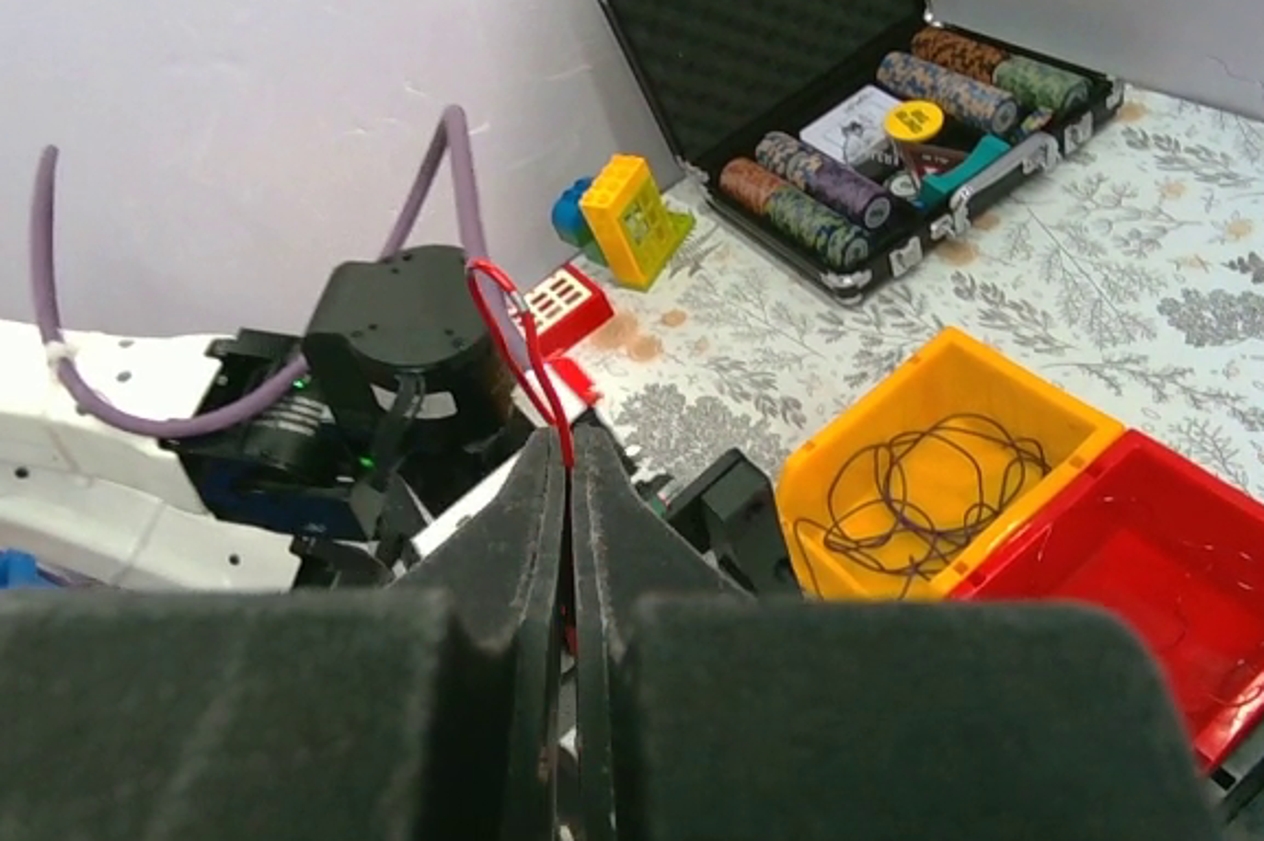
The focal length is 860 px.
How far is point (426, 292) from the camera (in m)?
0.29
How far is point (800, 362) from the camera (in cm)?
67.1
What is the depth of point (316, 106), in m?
0.73
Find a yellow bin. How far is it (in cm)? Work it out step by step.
Pixel: (956, 375)
Opposite edges: (863, 398), (996, 544)
Size in pixels = sqrt((996 - 863)^2 + (544 - 398)^2) = 197 px
Physical size ≈ 11.6 cm
Depth = focal length * physical size / size in pixels = 860 * 11.6 / 197 = 50.6 cm
